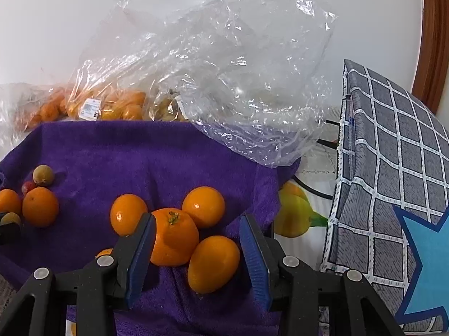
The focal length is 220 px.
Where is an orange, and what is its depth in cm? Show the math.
Pixel: (204, 204)
Edges: (191, 190), (218, 221)
Size in the image = √((218 - 191)² + (221 - 190)²) = 41 px
Physical size ≈ 3.2 cm
Depth = focal length × physical size / size in the image = 220 × 3.2 / 41 = 17.2 cm
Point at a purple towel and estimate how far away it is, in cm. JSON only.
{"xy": [220, 332], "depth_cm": 9.3}
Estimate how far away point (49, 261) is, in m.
0.152
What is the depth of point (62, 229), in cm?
18.0
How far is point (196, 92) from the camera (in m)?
0.261
